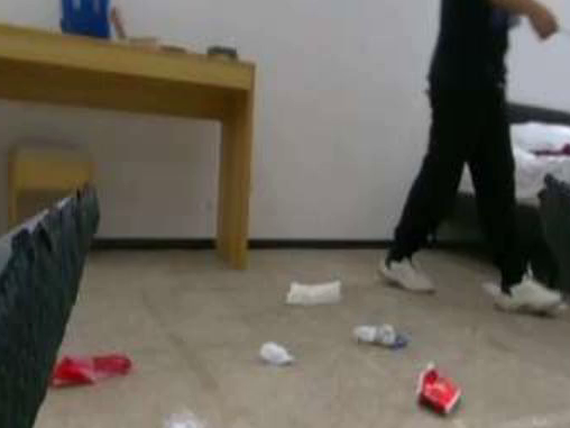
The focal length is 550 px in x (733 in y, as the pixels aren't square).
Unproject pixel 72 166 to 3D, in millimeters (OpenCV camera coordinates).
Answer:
(-1008, -169, 2579)

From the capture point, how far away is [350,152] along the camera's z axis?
3492 millimetres

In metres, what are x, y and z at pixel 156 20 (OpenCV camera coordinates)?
(-0.685, -0.776, 2.904)

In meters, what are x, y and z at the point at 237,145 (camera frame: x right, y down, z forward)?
(-0.244, -0.266, 2.815)

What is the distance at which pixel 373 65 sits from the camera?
3514mm

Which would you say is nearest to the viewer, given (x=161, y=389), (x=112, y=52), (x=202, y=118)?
(x=161, y=389)

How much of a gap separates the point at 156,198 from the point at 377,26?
5.329 feet

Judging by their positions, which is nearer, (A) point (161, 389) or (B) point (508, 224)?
(A) point (161, 389)

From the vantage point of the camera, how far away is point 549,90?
4210 millimetres

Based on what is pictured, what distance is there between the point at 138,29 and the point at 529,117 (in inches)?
112.47

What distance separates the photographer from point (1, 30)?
7.193 feet

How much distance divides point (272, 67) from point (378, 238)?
1.115 m

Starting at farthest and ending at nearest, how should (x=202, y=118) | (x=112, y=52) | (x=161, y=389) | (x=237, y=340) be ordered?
(x=202, y=118) > (x=112, y=52) > (x=237, y=340) > (x=161, y=389)

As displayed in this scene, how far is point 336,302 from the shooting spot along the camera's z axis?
2360 mm

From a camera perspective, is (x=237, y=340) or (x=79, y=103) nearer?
(x=237, y=340)

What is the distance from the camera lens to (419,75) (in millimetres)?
3663

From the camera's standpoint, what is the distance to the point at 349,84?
11.325 feet

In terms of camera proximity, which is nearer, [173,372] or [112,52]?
[173,372]

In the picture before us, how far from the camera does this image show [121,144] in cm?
290.9

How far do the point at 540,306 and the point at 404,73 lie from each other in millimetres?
1545

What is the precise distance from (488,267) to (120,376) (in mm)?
2559

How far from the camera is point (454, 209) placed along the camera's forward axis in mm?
3665

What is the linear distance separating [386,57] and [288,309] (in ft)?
5.939
